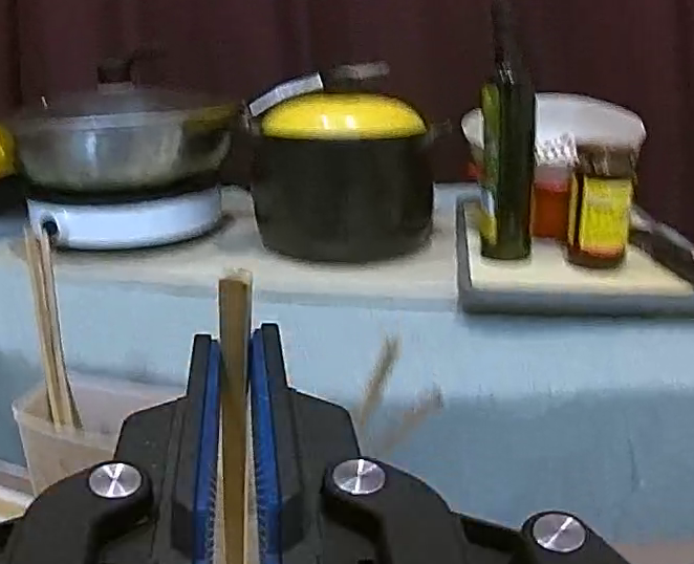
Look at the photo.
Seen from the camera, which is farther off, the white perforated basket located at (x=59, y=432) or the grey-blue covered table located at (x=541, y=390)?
The grey-blue covered table.
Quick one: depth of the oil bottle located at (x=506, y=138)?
~24.6 inches.
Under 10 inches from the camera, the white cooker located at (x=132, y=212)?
No.
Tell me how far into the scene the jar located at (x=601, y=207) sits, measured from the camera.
~23.9 inches.
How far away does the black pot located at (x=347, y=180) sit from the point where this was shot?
~26.3 inches.
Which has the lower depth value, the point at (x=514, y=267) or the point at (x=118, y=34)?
The point at (x=514, y=267).
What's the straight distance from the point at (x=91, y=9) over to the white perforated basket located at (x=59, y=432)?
~36.9 inches.
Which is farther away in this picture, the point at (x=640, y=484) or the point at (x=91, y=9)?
The point at (x=91, y=9).
